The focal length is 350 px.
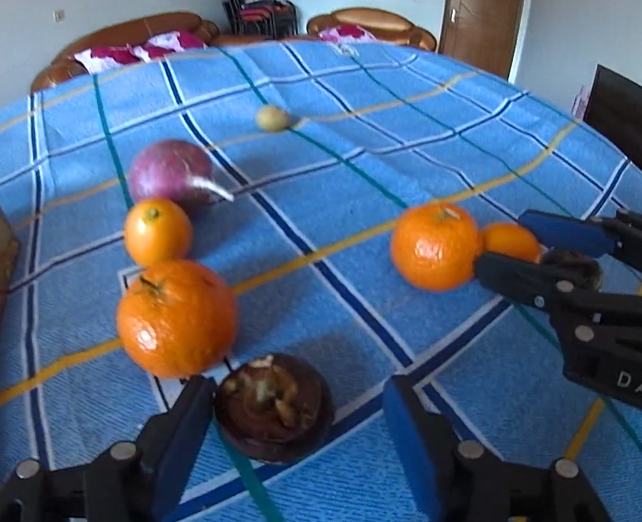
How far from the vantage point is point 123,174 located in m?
0.240

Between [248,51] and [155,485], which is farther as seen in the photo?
[248,51]

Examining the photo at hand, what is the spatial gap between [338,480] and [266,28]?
4.036 metres

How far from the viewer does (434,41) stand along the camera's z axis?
3109 millimetres

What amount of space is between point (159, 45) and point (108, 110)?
8.736 ft

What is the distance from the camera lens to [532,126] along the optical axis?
0.325 metres

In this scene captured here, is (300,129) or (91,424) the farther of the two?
(300,129)

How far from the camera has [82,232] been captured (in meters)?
0.188

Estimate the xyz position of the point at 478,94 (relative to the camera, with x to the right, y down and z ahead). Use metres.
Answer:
(0.200, -0.213, 0.370)

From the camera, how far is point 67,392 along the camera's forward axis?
111 mm

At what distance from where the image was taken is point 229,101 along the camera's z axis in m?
0.317

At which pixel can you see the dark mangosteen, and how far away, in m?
(275, 406), 0.100 m

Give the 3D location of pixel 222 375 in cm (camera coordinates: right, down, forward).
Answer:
(-3.9, 4.6, 12.9)

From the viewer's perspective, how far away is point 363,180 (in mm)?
242

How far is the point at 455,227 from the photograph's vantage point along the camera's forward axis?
0.153m

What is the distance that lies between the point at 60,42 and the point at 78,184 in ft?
9.131

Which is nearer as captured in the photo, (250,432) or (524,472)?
(524,472)

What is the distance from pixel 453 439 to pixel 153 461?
0.074 m
